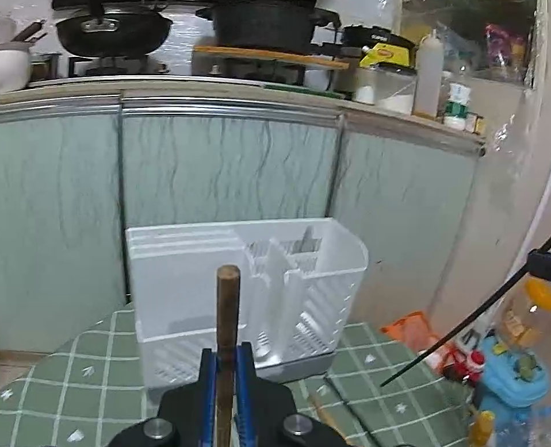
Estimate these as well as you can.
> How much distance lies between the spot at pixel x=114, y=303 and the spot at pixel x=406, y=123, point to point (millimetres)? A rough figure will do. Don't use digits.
Seven hundred ninety-eight millimetres.
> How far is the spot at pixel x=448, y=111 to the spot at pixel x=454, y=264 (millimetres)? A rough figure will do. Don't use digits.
Four hundred thirty millimetres.
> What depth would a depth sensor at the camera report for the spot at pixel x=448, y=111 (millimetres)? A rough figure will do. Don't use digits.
Eight hundred fifty-one millimetres.
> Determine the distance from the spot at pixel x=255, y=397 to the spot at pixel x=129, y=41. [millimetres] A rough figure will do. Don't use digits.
Nine hundred six millimetres.
